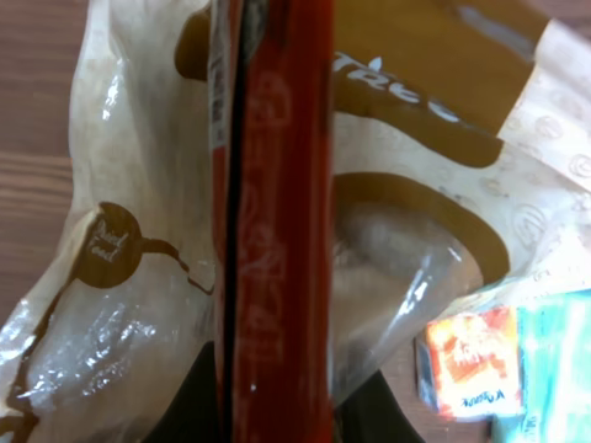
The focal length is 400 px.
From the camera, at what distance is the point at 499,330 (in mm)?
232

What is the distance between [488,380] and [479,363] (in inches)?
0.53

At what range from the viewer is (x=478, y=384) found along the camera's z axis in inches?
9.41

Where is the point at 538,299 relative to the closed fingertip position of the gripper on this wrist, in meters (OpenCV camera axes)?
(0.142, 0.010, 0.135)

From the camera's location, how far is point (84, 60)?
0.204 meters

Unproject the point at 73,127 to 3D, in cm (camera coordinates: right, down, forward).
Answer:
(-12.1, -5.1, 20.9)

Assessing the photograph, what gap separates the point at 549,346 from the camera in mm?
239

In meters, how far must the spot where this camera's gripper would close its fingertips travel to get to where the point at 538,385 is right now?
0.222

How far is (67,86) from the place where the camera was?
21.0 centimetres

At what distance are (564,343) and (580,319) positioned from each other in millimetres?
17

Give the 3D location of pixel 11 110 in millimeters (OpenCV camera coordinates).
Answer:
(-157, -62, 210)

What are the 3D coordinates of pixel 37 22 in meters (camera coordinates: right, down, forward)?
(-0.138, -0.106, 0.203)

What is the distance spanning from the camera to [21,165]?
8.49 inches

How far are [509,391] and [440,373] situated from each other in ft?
0.149

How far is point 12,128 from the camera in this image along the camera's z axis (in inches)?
8.33

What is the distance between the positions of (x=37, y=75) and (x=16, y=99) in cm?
1.8

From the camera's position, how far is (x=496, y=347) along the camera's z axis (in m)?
0.234

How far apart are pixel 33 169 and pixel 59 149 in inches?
0.75

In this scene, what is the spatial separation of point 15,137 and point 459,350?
278 mm

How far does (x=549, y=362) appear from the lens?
0.791ft
